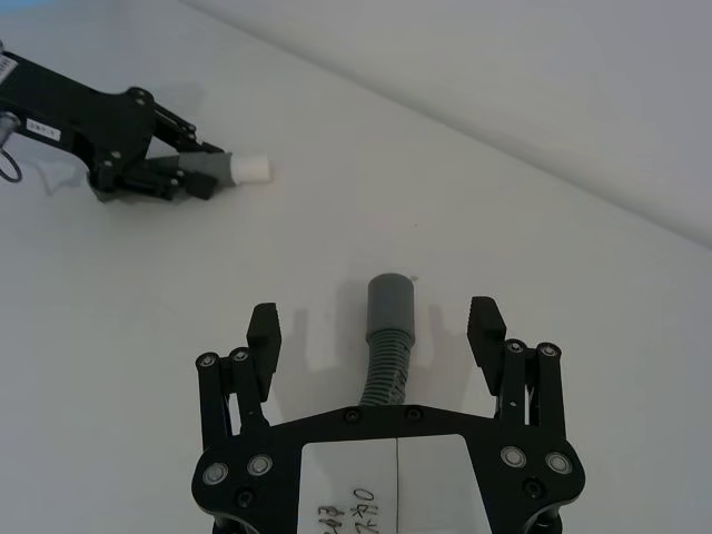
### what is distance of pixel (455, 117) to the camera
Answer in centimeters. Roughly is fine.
I'd estimate 45 centimeters.

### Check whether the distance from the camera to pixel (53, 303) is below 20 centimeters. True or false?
False.

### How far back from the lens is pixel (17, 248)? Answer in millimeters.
Roughly 357 millimeters from the viewpoint.

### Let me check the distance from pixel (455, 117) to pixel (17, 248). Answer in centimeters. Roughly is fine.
Looks like 42 centimeters.

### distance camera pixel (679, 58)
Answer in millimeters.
301 millimeters.

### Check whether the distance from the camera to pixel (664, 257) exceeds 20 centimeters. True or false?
True.

